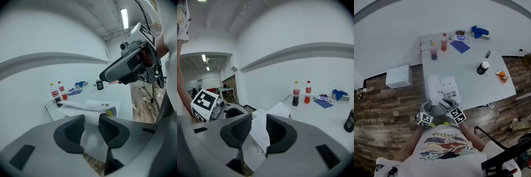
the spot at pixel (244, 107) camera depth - 196 centimetres.
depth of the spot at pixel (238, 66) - 168 centimetres.
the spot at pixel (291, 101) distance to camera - 61 centimetres.
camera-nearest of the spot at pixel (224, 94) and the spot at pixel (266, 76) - The spot at pixel (266, 76).
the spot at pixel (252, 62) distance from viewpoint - 122 centimetres.
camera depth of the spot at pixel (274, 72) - 107 centimetres.
